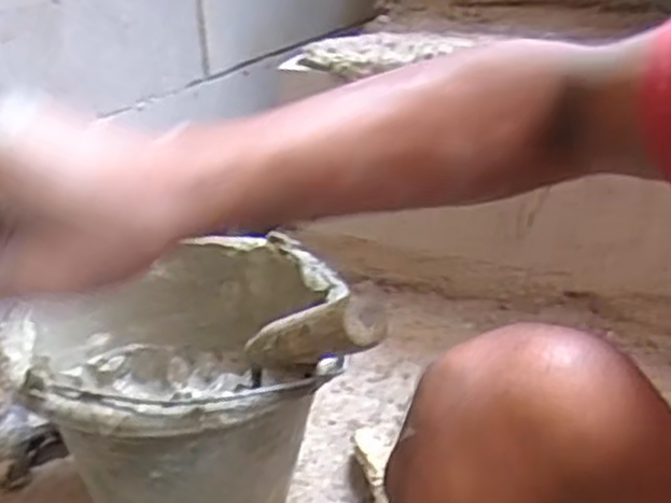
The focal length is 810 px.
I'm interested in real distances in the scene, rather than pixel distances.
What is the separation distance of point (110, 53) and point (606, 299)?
2.046 ft

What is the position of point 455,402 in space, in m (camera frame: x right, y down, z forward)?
(0.053, 0.067, 0.370)

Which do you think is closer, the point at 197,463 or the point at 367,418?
the point at 197,463

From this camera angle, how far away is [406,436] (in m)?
0.39

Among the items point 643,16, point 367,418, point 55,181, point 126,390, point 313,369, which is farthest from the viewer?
point 643,16

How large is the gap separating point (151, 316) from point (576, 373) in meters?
0.44

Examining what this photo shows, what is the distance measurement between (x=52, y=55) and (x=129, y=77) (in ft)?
0.39

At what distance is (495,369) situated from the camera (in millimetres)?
365

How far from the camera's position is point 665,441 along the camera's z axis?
1.215 ft

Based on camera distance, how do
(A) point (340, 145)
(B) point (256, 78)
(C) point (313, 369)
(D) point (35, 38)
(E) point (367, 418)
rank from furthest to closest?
(B) point (256, 78), (D) point (35, 38), (E) point (367, 418), (C) point (313, 369), (A) point (340, 145)

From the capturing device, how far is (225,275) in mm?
688

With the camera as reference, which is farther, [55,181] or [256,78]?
[256,78]

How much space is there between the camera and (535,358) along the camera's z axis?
14.17 inches

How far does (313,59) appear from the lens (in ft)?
2.92

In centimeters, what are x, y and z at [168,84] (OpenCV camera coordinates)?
(-22.1, -22.0, 105.3)

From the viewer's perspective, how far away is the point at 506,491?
1.151 ft

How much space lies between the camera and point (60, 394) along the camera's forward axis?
0.49m

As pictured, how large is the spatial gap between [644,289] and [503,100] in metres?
0.46

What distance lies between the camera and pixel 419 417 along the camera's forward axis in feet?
1.26

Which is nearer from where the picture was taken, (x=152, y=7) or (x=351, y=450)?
(x=351, y=450)

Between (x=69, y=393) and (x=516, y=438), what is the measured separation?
10.99 inches

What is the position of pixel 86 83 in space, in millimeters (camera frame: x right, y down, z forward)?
(-296, -200, 942)

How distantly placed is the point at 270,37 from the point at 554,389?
1073mm
